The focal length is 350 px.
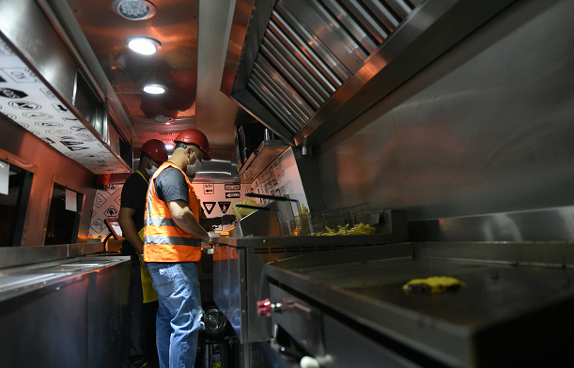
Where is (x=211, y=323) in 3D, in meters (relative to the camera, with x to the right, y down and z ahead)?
(-0.60, 1.12, 2.82)

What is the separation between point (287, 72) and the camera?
2269mm

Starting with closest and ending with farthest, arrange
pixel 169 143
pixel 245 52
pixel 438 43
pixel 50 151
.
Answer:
pixel 438 43
pixel 245 52
pixel 50 151
pixel 169 143

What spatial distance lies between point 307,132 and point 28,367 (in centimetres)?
198

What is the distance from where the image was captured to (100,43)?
7.35ft

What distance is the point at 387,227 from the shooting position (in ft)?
5.63

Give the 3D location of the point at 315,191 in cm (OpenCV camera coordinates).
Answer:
(23, 6, 281)

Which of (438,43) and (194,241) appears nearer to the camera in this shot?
(438,43)

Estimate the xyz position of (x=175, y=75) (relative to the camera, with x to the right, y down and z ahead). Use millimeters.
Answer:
(-877, -852, 2745)

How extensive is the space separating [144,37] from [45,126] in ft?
3.58

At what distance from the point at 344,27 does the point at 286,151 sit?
146 cm

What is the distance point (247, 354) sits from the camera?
1.82 metres

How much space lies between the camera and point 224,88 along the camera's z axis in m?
2.65

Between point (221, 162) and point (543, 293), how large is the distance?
5170 mm

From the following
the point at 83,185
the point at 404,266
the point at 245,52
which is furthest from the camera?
the point at 83,185

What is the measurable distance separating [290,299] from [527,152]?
97 centimetres

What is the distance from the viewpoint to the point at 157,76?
108 inches

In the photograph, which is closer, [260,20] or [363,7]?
[363,7]

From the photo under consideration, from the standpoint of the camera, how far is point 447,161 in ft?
5.21

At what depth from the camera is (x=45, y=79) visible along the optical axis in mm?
1907

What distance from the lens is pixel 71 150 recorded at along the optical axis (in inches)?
130

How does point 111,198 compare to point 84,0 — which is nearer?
point 84,0

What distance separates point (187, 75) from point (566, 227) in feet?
8.41
